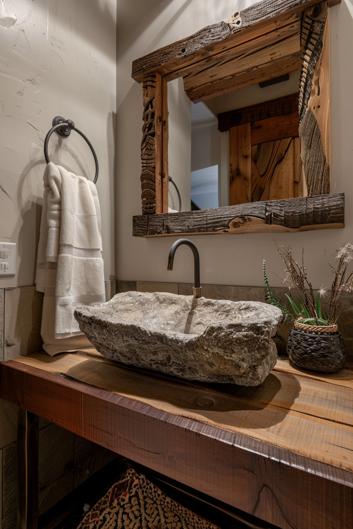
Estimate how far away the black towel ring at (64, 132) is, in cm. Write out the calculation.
Opposite edges: (44, 142), (98, 165)
Real span ≈ 24.9 cm
Span in pixels = √((98 - 44)² + (165 - 142)²) = 59 px
Focal length ≈ 270 px
Distance from the camera = focal length · real span / span in pixels = 270 · 24.9 / 59 = 113.9 cm
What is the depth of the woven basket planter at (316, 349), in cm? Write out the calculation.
Opposite edges: (286, 346), (345, 346)
Real span ≈ 16.9 cm
Span in pixels = 345 - 286 = 59 px
Distance from the camera = focal length · real span / span in pixels = 270 · 16.9 / 59 = 77.3 cm
